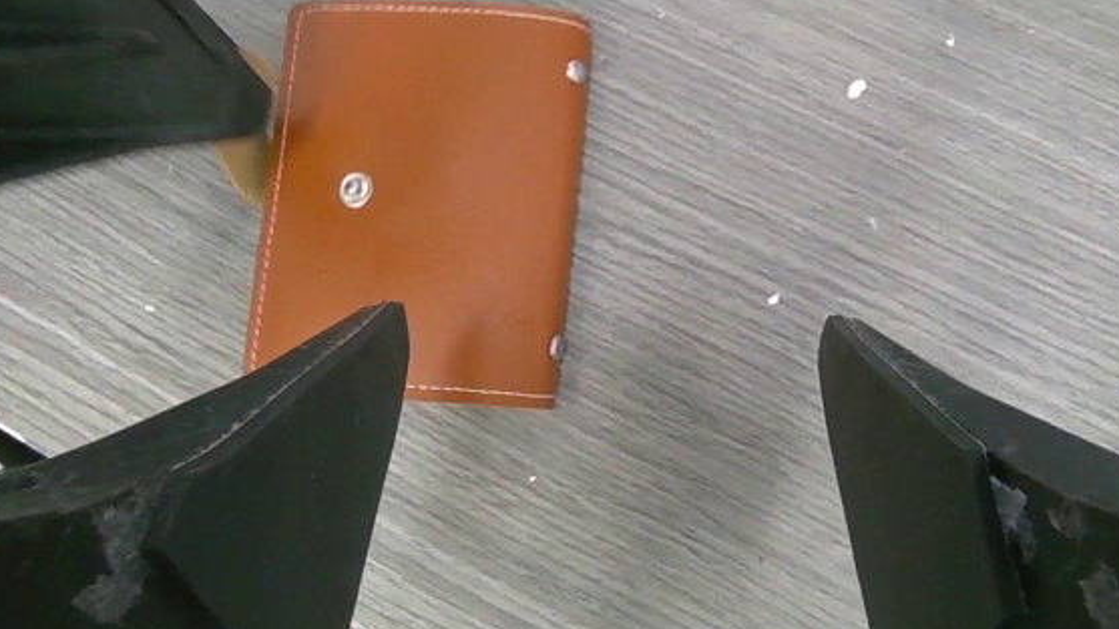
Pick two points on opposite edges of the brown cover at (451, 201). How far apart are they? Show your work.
Real size ~ 7.9 cm
Edge pixels: (272, 182), (573, 214)
Apparent size = sqrt((573 - 272)**2 + (214 - 182)**2) = 303 px
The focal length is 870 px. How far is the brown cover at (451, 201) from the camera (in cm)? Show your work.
Distance = focal length * real size / apparent size = 870 * 7.9 / 303 = 22.7 cm
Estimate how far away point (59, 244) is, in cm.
24.1
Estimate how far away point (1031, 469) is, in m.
0.08
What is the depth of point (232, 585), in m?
0.09
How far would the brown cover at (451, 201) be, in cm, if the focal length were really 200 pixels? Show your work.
Distance = focal length * real size / apparent size = 200 * 7.9 / 303 = 5.2 cm
